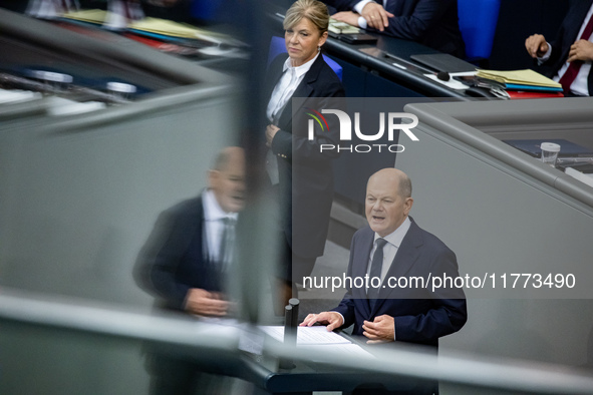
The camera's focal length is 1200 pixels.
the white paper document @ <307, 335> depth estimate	15.6 ft
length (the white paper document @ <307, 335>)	1.2 ft
